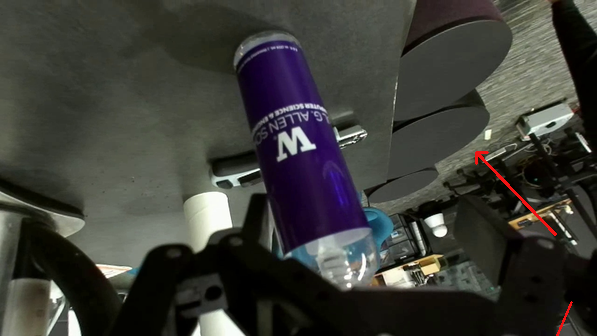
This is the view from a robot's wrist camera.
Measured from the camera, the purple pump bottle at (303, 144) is 0.17 m away.
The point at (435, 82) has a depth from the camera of 1.25 m.
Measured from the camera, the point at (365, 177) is 0.51 m away.
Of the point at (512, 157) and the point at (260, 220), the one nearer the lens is the point at (260, 220).
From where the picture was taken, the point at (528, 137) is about 3.31 m away.
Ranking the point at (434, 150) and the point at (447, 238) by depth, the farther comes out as the point at (447, 238).
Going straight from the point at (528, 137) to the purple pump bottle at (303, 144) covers 3.85 m.
